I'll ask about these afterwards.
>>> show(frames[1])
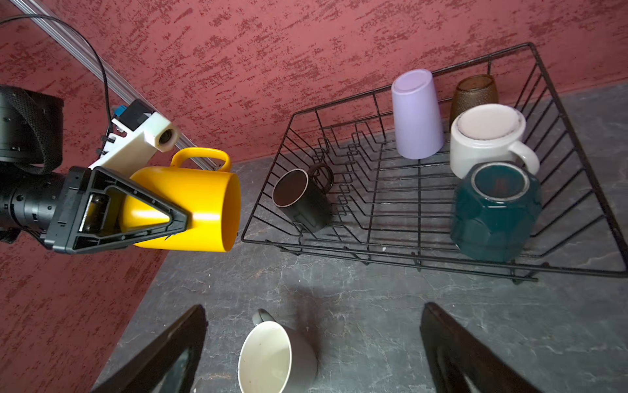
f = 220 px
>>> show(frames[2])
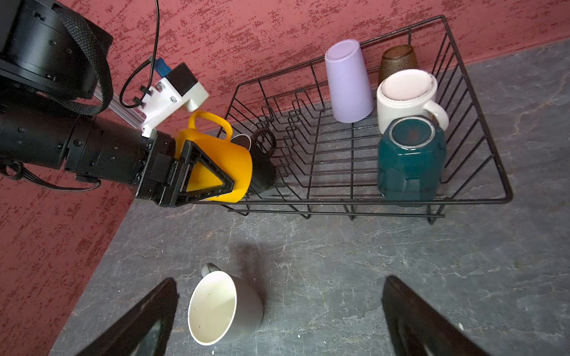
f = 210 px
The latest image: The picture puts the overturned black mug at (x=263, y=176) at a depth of 16.8 in.
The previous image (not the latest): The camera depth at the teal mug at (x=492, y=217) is 8.9 in.
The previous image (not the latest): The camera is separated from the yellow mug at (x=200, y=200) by 8.1 in.
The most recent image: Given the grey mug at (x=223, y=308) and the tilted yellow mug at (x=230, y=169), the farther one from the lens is the grey mug.
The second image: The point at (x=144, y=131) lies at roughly 8.7 in from the camera.
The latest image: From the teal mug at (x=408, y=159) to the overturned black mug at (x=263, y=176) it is 10.2 in.
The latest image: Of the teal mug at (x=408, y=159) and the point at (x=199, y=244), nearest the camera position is the teal mug at (x=408, y=159).
